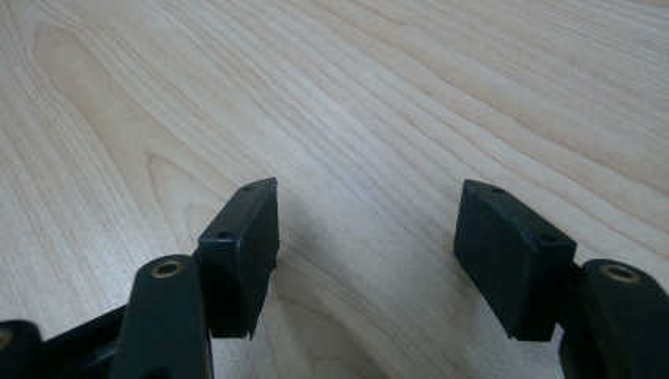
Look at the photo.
Would you say the point at (461,177) or the point at (84,71) is farther from the camera? The point at (84,71)
distance camera the point at (638,185)
Roughly is fine. About 12 cm
What is the depth value of the point at (253,75)? Roughly is fine. About 16 cm
Along the viewing direction, how far away is the point at (633,18)? Roughly is fine. About 16 cm
What distance separates the point at (422,128) from the camera? Roughly is fine. About 13 cm
Let me know whether the point at (395,182) is farther from the camera than 20 cm. Nope
How far apart are the point at (253,75) and the point at (633,18) in real space, point to point? Roughly is fine. About 18 cm
